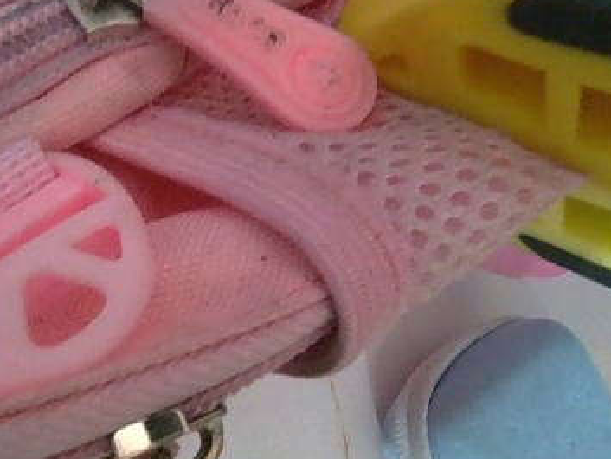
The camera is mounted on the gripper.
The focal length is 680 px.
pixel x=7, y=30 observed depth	7.7cm
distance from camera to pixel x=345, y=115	7.9cm
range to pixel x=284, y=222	7.1cm
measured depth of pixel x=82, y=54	8.2cm
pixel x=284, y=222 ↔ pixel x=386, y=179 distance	1.2cm
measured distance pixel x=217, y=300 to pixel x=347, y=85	3.0cm
